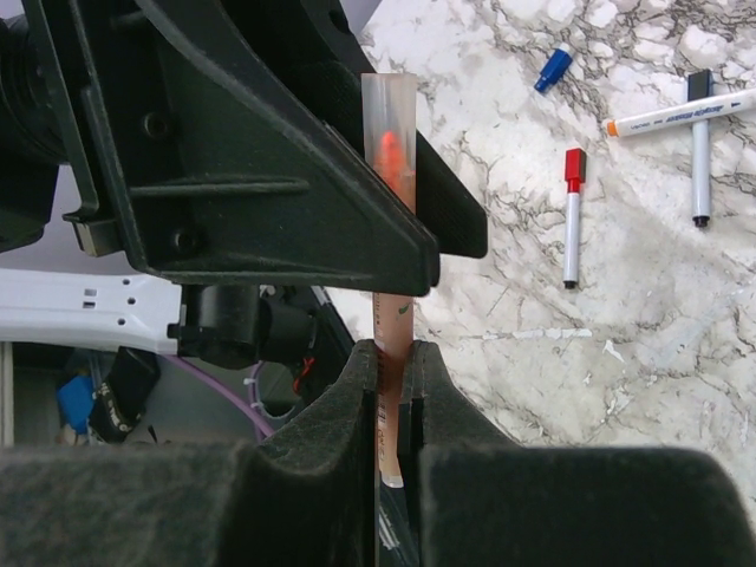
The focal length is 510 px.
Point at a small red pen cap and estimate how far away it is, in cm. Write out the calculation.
Location: (575, 176)
Edges: (575, 149), (575, 191)
Size in pixels = 191 - 149 = 42 px
True size: about 3.2 cm
Distance from the camera = focal length * true size / size in pixels = 510 * 3.2 / 42 = 38.9 cm
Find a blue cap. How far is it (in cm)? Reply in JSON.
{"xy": [551, 73], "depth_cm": 41.1}
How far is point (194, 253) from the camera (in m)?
0.141
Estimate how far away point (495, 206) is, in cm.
43.1
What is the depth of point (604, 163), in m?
0.376
